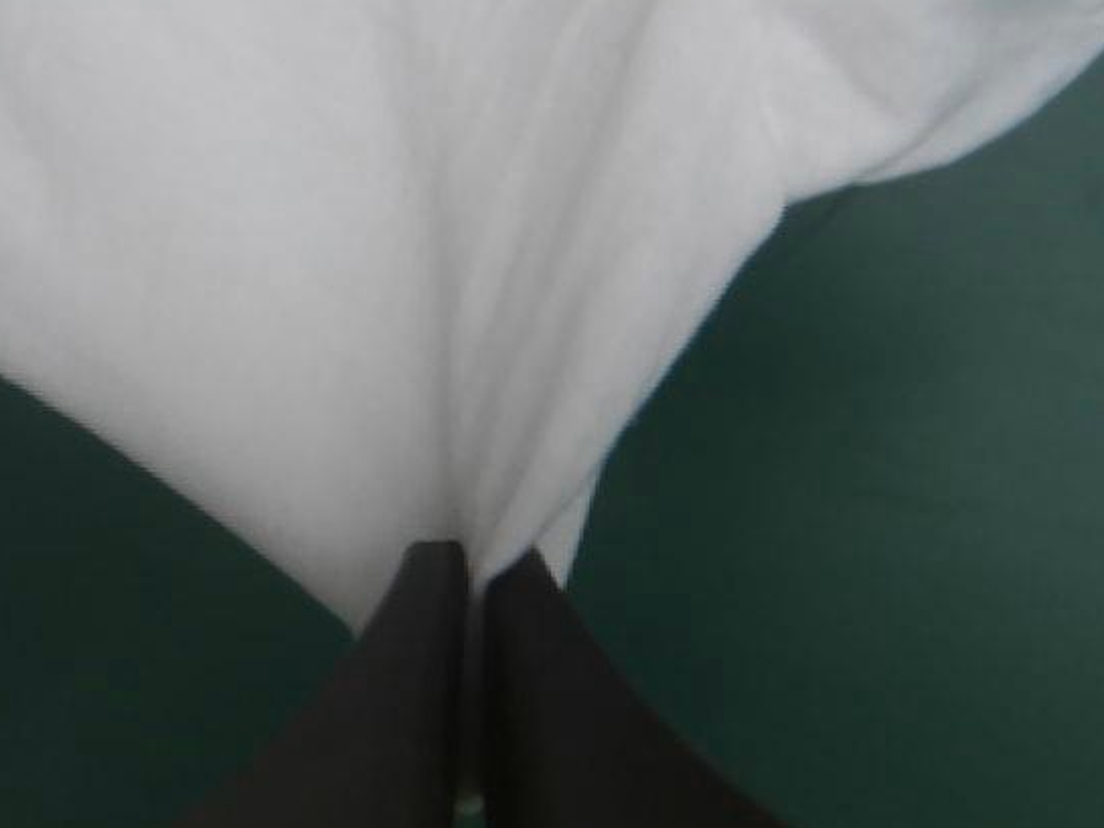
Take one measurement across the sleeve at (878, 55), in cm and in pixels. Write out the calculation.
Actual size ≈ 5.0 cm
Edges: (762, 55), (1094, 55)
Apparent size = 1094 − 762 = 332 px
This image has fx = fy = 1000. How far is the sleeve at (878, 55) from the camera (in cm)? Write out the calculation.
Depth = focal length × actual size ÷ apparent size = 1000 × 5.0 ÷ 332 = 15.1 cm
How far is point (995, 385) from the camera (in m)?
0.172
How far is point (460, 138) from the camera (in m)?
0.169
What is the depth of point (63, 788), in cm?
23.9
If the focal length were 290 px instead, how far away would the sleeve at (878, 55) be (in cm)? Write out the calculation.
Depth = focal length × actual size ÷ apparent size = 290 × 5.0 ÷ 332 = 4.4 cm
